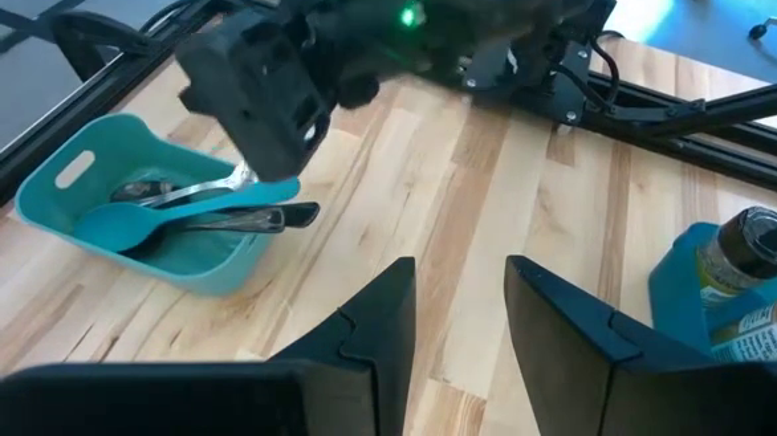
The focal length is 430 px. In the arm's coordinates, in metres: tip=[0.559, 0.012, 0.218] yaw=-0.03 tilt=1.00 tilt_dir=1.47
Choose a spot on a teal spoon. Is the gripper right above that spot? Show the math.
Teal spoon: pixel (119, 224)
Spot straight below the gripper: (410, 428)
Gap right in the image ≈ -0.220 m
Gap up in the image ≈ 0.125 m
Image right, in the arm's axes = (cos(yaw), sin(yaw)) = (cos(-0.03), sin(-0.03)) = (1.000, -0.030)
Image up, in the arm's axes = (-sin(yaw), cos(yaw)) = (0.030, 1.000)
Move = gap right × image right + gap up × image up = -0.220 × (1.000, -0.030) + 0.125 × (0.030, 1.000) = (-0.216, 0.132) m
New position = tip + move = (0.559, 0.012) + (-0.216, 0.132) = (0.343, 0.144) m
Length of the move = √((-0.216)² + 0.132²) = 0.253 m
Lined up (within 0.02 m)? 0.253 ≥ 0.02, so no
